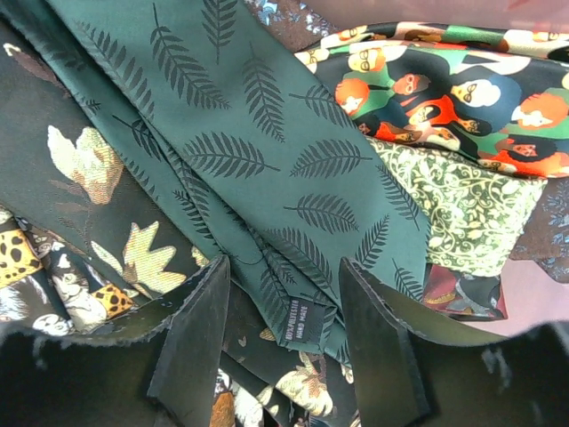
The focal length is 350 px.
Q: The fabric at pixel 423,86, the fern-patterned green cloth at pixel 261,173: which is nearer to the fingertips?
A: the fern-patterned green cloth
